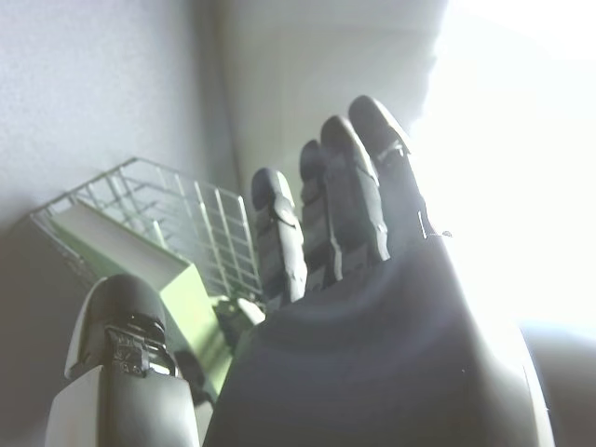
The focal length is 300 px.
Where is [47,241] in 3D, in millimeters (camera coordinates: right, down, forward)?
(-246, 9, 272)

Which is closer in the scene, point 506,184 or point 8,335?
point 8,335

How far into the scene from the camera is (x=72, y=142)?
0.270m

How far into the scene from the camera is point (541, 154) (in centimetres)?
36.3

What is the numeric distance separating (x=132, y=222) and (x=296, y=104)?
256 millimetres

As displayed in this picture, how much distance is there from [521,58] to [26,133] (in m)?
0.470

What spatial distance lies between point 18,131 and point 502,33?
45.2cm

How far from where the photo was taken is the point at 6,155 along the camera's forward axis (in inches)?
9.04

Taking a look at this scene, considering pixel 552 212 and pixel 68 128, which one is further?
pixel 552 212

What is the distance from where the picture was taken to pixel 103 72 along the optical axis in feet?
0.904

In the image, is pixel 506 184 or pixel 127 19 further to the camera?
pixel 506 184

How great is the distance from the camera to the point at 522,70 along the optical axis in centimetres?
32.1

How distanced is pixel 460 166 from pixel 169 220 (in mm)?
387

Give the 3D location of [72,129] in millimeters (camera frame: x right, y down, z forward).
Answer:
(-217, -91, 266)

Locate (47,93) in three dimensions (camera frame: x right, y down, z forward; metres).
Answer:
(-0.220, -0.114, 0.242)

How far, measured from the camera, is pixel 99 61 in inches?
10.60

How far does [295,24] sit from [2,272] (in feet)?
1.271

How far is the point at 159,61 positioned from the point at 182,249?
0.753 feet

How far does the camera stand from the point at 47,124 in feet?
0.815

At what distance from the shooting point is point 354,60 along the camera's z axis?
0.366m

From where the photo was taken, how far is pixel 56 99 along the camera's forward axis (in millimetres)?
249
